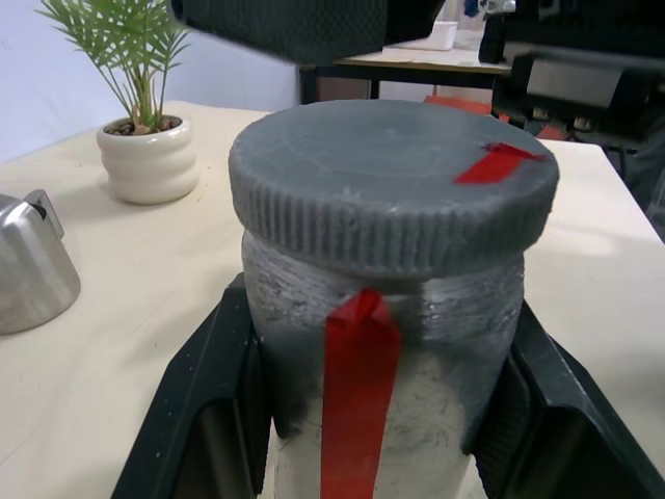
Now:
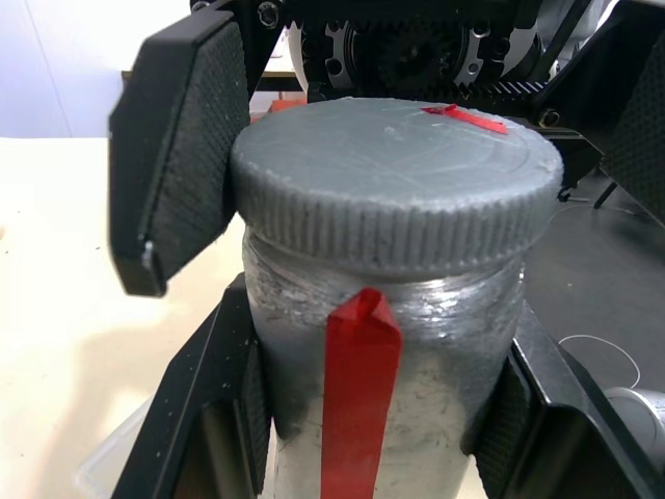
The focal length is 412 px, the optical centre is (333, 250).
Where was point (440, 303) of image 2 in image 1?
moved
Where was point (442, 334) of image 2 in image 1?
moved
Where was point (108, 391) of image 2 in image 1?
hidden
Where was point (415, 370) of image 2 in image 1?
moved
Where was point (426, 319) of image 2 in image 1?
moved
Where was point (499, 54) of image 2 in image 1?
out of view
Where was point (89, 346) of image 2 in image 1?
hidden
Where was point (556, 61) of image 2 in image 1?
out of view
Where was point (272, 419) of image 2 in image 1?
on the gripper
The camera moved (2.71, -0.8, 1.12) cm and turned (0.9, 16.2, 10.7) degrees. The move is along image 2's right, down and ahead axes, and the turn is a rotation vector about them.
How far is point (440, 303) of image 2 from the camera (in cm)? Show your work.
Same point in image 1: it moved, so can't triangulate
Depth: about 5.4 cm
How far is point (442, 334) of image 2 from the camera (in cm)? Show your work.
Same point in image 1: it moved, so can't triangulate
Depth: about 5.6 cm
